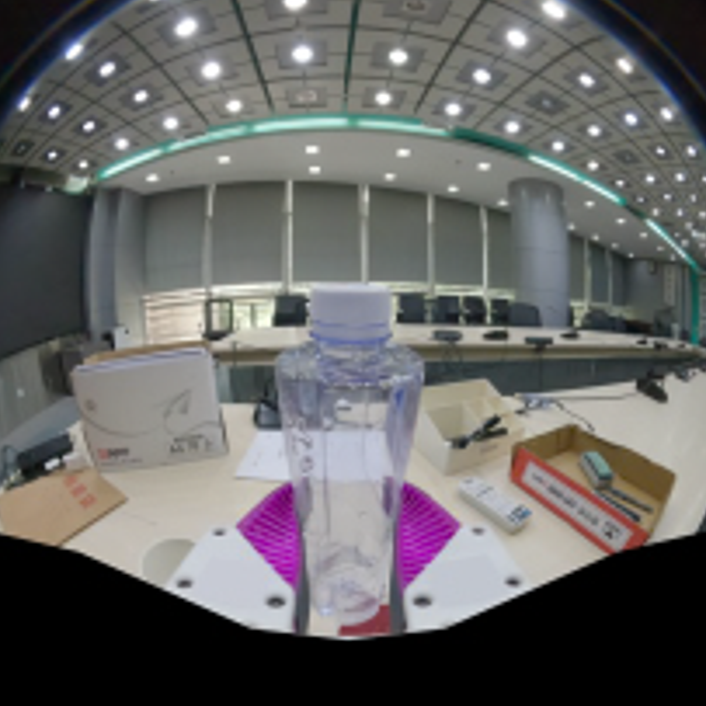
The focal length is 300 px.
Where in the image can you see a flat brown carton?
(53, 502)

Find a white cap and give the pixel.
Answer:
(353, 318)

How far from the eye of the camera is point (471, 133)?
286.5 centimetres

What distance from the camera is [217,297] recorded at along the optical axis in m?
4.691

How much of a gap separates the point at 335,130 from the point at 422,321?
11.240 feet

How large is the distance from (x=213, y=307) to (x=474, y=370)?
3961 mm

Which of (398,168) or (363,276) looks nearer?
(398,168)

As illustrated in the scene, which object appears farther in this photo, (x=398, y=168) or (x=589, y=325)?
(x=398, y=168)

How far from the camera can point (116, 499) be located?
36.1 centimetres

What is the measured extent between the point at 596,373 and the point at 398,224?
13.819 ft

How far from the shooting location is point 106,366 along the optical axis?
0.422 meters

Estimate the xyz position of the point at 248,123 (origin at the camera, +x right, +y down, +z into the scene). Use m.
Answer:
(-1.188, -2.671, 2.575)

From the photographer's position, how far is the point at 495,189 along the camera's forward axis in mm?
4457

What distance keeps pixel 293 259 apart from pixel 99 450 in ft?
16.165

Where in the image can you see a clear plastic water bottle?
(346, 446)

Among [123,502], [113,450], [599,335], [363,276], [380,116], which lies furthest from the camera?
[363,276]

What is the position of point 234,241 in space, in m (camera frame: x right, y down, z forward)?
(-1.991, -1.900, 4.634)

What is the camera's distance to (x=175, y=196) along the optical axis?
13.554 ft

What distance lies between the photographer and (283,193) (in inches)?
183.67

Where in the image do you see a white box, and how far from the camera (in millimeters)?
(151, 405), 475 millimeters

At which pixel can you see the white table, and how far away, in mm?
[203, 506], 409 mm

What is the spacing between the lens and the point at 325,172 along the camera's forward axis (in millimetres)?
4330
